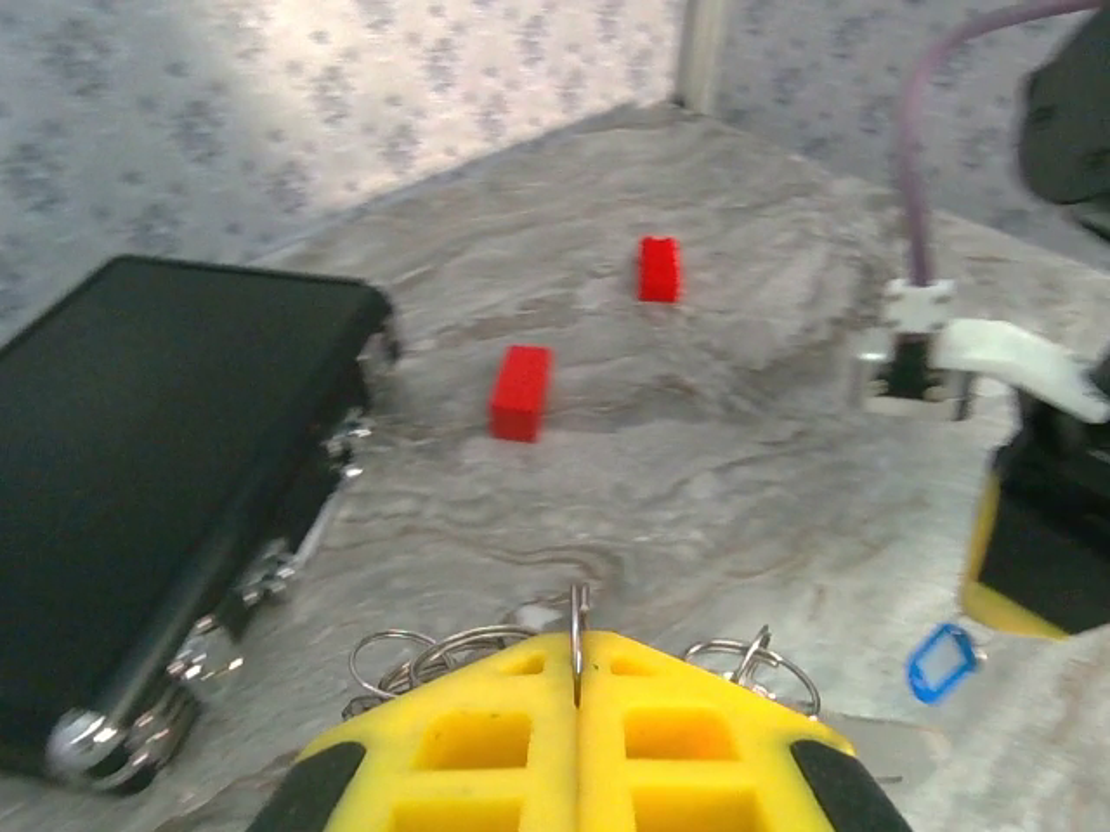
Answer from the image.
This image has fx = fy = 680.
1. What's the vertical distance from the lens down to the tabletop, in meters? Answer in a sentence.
The camera is at 0.319 m.
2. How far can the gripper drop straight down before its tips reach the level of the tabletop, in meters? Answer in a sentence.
The drop is 0.229 m.
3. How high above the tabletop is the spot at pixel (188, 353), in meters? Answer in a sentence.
It's 0.068 m up.
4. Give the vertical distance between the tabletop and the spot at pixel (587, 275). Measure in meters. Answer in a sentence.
It's 0.000 m up.
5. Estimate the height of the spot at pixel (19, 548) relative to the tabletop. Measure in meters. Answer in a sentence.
It's 0.068 m up.
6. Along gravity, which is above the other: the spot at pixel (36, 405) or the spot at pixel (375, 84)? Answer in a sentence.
It's the spot at pixel (375, 84).
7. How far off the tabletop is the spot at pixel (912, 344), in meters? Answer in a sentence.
Its height is 0.174 m.
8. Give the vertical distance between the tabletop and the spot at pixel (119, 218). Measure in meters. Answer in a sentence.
Its height is 0.053 m.
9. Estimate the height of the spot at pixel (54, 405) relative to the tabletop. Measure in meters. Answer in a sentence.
Its height is 0.068 m.
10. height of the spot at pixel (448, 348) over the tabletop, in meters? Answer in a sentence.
Its height is 0.000 m.
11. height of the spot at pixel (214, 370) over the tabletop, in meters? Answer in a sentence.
It's 0.068 m up.
